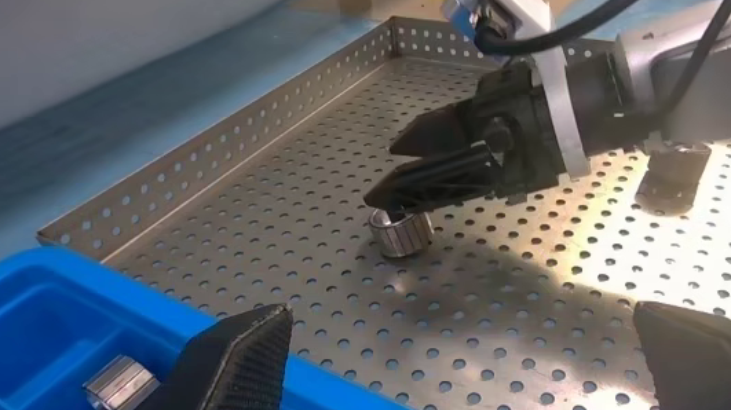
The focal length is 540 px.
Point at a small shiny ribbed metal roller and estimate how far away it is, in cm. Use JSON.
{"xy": [401, 235], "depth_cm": 32.0}
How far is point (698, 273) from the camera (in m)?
0.29
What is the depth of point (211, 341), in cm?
8.1
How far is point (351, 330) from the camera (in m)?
0.29
